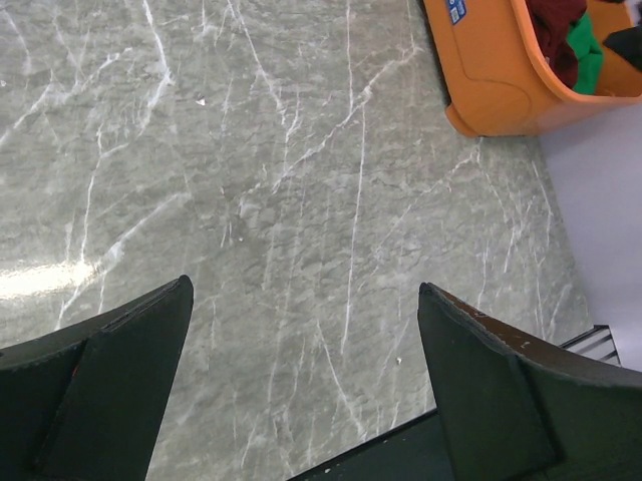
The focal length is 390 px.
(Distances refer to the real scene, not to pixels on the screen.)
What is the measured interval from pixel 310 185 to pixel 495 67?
0.29 metres

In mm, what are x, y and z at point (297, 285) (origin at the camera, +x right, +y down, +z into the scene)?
(-25, 47, 444)

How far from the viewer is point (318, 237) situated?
46.7 cm

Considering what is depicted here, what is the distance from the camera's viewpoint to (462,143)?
61.4cm

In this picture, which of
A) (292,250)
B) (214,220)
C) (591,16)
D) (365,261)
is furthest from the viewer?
(591,16)

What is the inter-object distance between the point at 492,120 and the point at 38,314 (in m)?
0.59

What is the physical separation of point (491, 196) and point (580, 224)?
0.686 ft

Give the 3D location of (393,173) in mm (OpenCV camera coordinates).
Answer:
(102, -95, 538)

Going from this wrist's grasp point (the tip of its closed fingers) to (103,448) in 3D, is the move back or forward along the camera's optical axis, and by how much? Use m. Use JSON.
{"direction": "back", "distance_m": 0.059}

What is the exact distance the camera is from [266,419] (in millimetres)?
402

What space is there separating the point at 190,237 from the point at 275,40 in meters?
0.28

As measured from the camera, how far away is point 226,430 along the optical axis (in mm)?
382

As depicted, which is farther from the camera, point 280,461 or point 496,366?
point 280,461

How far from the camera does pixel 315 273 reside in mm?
457

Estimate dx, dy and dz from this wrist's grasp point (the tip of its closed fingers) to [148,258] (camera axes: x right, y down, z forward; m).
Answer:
(-0.159, -0.003, 0.230)

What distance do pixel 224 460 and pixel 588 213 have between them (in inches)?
27.28

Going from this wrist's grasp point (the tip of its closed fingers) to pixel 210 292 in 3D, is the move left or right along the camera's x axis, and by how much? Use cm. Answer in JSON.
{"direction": "left", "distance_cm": 10.5}

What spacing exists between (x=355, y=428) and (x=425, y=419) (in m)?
0.10

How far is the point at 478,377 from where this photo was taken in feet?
0.31

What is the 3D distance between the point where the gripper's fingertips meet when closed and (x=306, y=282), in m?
0.30

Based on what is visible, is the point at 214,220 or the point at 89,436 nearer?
the point at 89,436

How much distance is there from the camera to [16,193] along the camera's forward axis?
340 mm

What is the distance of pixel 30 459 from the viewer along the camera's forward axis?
0.07 metres

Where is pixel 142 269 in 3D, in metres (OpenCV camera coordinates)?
(-0.169, 0.025, 0.375)

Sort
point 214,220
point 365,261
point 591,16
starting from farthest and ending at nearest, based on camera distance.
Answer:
point 591,16
point 365,261
point 214,220

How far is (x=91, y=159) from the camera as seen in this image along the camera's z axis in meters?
0.37

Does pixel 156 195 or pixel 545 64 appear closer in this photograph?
pixel 156 195
